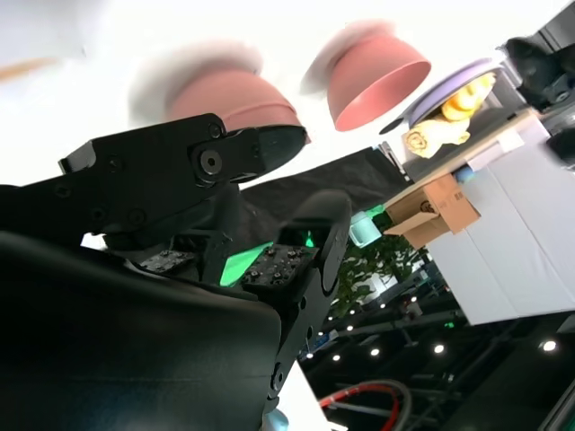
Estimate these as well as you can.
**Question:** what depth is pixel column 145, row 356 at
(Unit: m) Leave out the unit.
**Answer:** 0.06

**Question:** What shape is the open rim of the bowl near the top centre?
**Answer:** The rim is round, looking like an oval from this angle.

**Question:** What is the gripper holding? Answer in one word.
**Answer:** Nothing

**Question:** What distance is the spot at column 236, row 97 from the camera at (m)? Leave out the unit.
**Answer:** 0.25

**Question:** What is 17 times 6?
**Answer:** 17 times 6 is 102.

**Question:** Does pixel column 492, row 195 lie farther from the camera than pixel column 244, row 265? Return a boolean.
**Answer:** True

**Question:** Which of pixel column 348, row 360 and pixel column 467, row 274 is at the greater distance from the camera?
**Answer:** pixel column 348, row 360

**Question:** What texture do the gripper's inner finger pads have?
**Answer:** They are dotted with small raised bumps.

